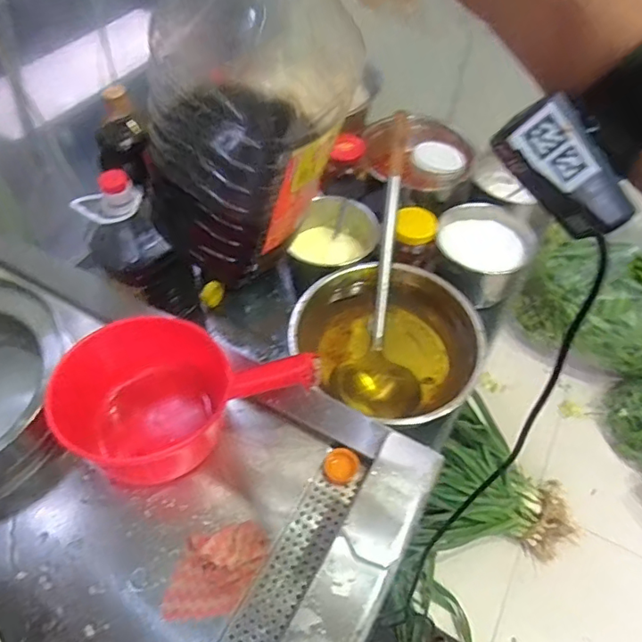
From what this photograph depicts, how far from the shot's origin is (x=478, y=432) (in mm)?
1407

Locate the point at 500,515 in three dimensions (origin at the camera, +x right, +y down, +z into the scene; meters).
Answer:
(0.458, 0.496, 1.359)

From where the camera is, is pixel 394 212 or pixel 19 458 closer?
pixel 19 458

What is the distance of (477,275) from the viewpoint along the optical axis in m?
0.88

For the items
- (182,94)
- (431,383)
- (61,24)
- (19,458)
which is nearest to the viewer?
(182,94)

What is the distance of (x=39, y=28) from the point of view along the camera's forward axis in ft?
3.92

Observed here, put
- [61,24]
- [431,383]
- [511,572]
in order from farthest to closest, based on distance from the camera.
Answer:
[511,572]
[61,24]
[431,383]

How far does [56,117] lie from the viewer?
134.9cm

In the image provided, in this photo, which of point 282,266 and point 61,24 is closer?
point 282,266

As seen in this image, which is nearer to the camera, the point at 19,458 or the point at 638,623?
the point at 19,458

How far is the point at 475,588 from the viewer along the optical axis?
131.1cm

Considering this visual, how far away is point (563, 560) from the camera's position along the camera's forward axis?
134.6 cm

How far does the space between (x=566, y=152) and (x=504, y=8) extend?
2.98 inches

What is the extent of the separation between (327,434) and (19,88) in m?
1.16

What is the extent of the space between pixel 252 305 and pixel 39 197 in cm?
85.6

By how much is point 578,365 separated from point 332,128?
1.54 m

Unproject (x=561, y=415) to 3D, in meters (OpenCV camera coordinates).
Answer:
(0.712, 0.279, 1.581)

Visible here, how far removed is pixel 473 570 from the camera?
132.8 centimetres

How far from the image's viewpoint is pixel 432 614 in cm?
127.6

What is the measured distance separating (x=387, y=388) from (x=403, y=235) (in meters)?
0.26

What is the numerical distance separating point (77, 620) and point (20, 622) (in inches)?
2.27

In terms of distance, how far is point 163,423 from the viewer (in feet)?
2.25

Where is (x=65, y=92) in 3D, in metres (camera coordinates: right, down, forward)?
(-0.627, -0.562, 1.310)
